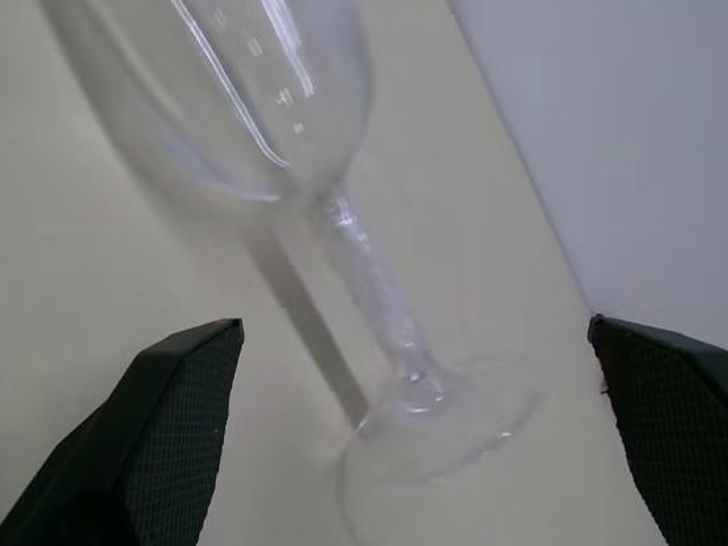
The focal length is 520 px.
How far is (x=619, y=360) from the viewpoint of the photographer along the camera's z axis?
8.9 cm

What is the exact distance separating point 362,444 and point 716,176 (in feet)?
1.295

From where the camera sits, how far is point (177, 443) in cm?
6.9

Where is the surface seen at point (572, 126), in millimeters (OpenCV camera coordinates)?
(181, -127, 451)

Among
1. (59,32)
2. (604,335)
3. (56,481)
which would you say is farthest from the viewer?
(59,32)

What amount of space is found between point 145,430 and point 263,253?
0.405 feet

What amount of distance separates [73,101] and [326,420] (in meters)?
0.128

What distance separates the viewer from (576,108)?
44.2cm

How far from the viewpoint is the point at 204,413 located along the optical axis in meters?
0.080

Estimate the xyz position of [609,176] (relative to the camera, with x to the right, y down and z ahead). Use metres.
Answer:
(0.219, -0.086, 0.463)

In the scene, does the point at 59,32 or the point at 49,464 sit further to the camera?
the point at 59,32

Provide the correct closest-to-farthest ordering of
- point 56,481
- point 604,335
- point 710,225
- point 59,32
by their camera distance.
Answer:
point 56,481 → point 604,335 → point 59,32 → point 710,225

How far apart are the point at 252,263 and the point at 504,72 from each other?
1.165 feet

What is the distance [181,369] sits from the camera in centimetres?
7.2

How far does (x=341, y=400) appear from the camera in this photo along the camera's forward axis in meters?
0.194

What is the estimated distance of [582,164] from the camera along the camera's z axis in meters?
0.466

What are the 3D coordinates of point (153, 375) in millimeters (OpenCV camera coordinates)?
(-29, 14, 71)

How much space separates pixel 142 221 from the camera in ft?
0.488

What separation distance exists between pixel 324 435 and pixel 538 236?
0.378 metres

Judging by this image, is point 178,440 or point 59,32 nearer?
point 178,440

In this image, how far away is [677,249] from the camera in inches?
18.57
